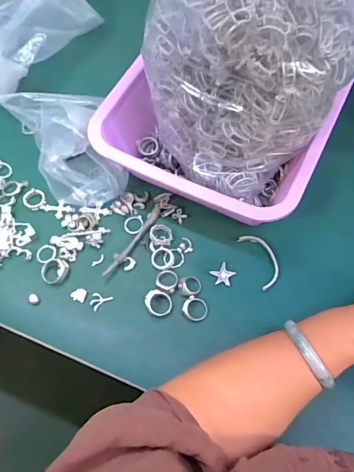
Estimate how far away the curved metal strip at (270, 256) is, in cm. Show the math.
Endpoints: (245, 235), (272, 286)
True span ≈ 6.3 cm
Span in the image = √((272 − 245)² + (286 − 235)²) = 58 px
Focal length ≈ 400 px
Depth = focal length × true span / span in the image = 400 × 6.3 / 58 = 43.4 cm
